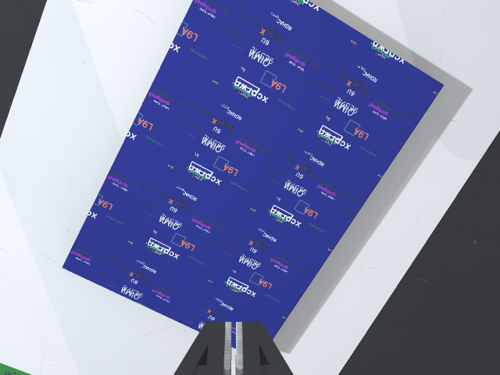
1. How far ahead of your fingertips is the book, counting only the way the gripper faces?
20.4 centimeters
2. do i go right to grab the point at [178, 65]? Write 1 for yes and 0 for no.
0
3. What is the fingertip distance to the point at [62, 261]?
27.3 centimeters
